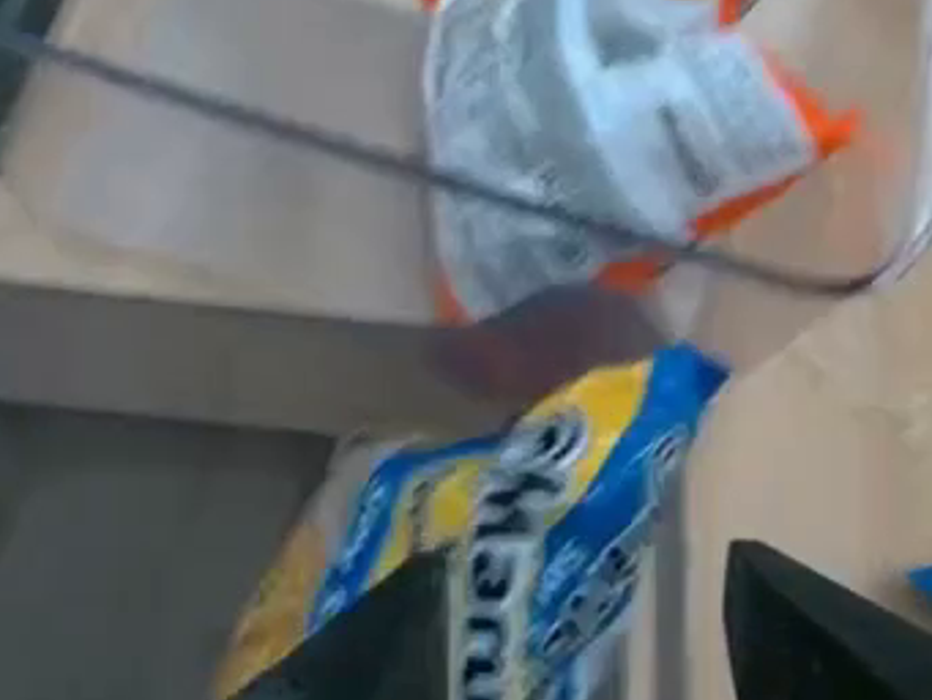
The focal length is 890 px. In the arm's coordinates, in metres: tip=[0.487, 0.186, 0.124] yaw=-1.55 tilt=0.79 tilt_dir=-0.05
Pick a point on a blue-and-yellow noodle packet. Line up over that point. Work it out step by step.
Blue-and-yellow noodle packet: at (515, 627)
Going straight down, the gripper lands at: (546, 648)
Gap right in the image ≈ -0.005 m
Gap up in the image ≈ 0.002 m
Image right, in the arm's axes = (cos(yaw), sin(yaw)) = (cos(-1.55), sin(-1.55)) = (0.021, -1.000)
Image up, in the arm's axes = (-sin(yaw), cos(yaw)) = (1.000, 0.021)
Move = gap right × image right + gap up × image up = -0.005 × (0.021, -1.000) + 0.002 × (1.000, 0.021) = (0.002, 0.005) m
Target = tip + move = (0.487, 0.186) + (0.002, 0.005) = (0.489, 0.191) m
Distance to move = √(0.002² + 0.005²) = 0.005 m
Lined up already (within 0.02 m)? 0.005 < 0.02, so yes
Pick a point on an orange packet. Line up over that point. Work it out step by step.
Orange packet: at (613, 80)
Going straight down, the gripper lands at: (546, 648)
Gap right in the image ≈ 0.022 m
Gap up in the image ≈ 0.142 m
Image right, in the arm's axes = (cos(yaw), sin(yaw)) = (cos(-1.55), sin(-1.55)) = (0.021, -1.000)
Image up, in the arm's axes = (-sin(yaw), cos(yaw)) = (1.000, 0.021)
Move = gap right × image right + gap up × image up = 0.022 × (0.021, -1.000) + 0.142 × (1.000, 0.021) = (0.142, -0.019) m
Target = tip + move = (0.487, 0.186) + (0.142, -0.019) = (0.629, 0.167) m
Distance to move = √(0.142² + (-0.019)²) = 0.143 m
Lined up already (within 0.02 m)? 0.143 ≥ 0.02, so no
